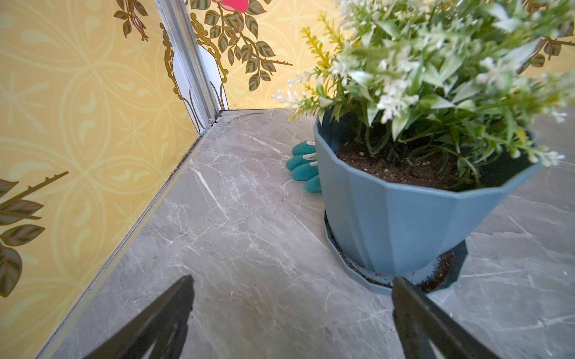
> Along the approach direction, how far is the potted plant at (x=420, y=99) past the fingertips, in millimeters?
39 millimeters
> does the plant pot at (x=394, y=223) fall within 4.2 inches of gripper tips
yes
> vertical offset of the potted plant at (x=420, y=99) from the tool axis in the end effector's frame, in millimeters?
up 75 millimeters
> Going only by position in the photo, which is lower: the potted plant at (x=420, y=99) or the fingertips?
the fingertips
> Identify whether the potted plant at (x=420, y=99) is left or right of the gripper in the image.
right
